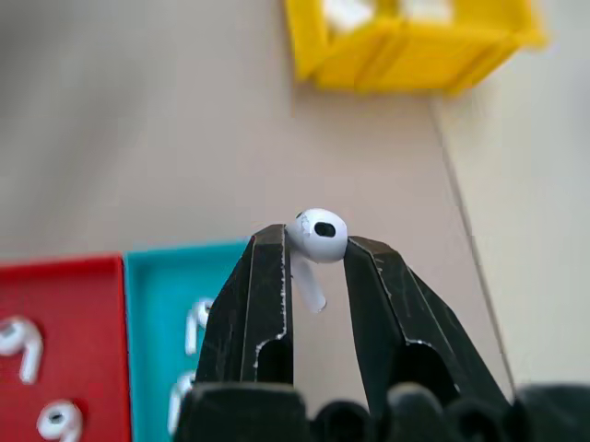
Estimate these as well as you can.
point <474, 215> z distance from camera - 28.9cm
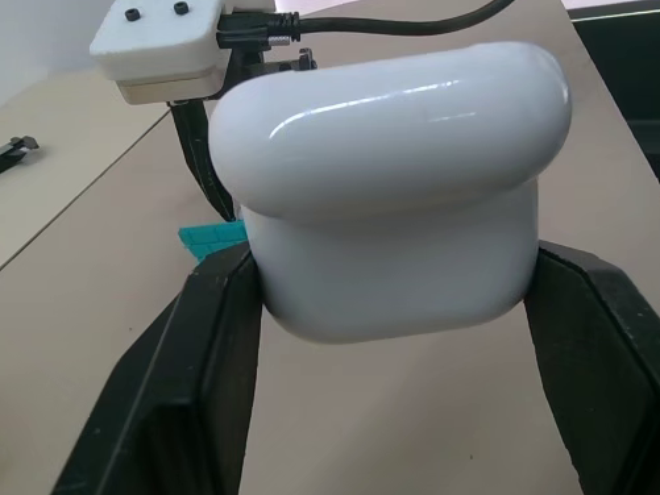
point <351, 333> z distance from camera - 9.1cm
